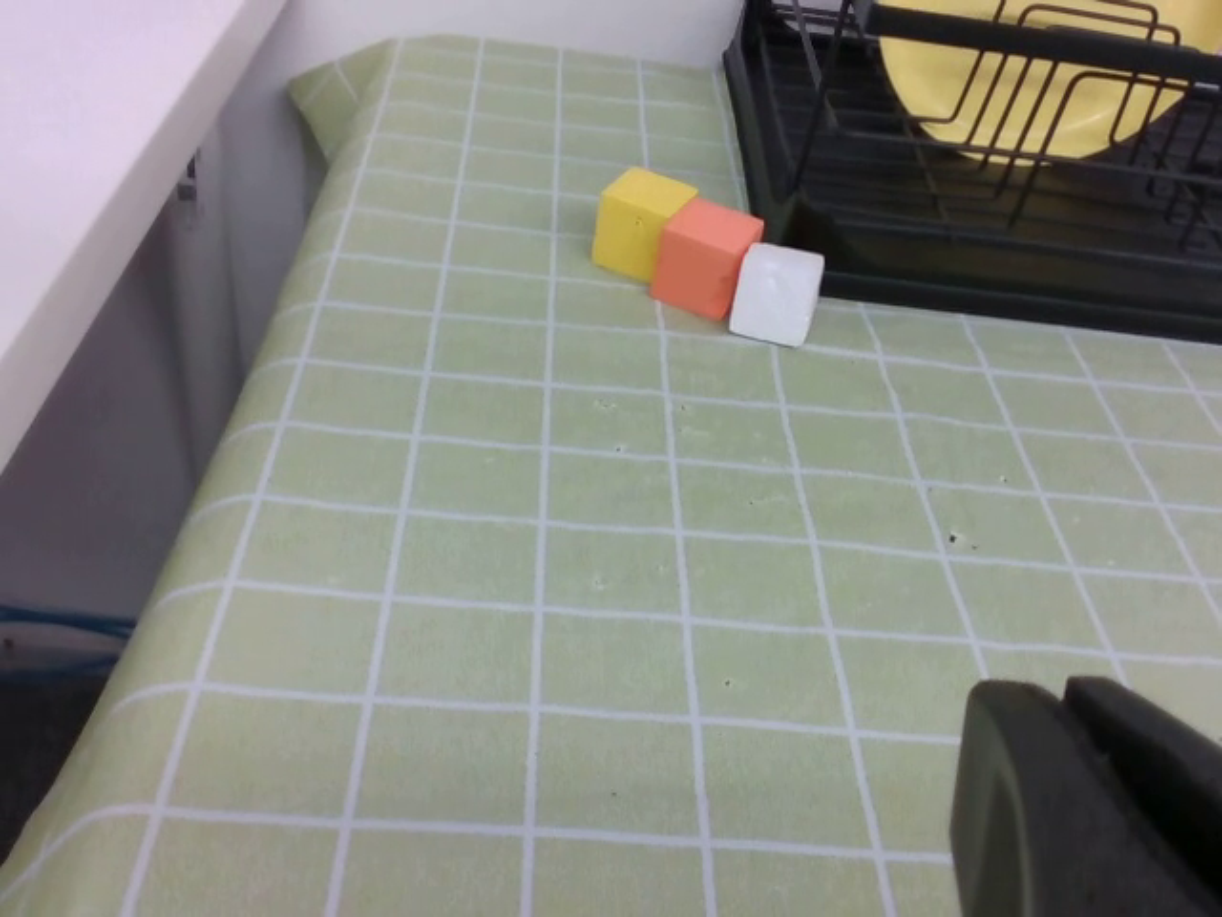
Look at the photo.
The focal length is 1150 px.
<question>Quick check: width of the white cube, in mm? Roughly is fine.</question>
<answer>~34mm</answer>
<question>Tell which is farther away: the orange block or the rack.</question>
<answer>the rack</answer>
<question>Width of the orange block please. I need it in mm. Roughly is fine.</question>
<answer>~36mm</answer>
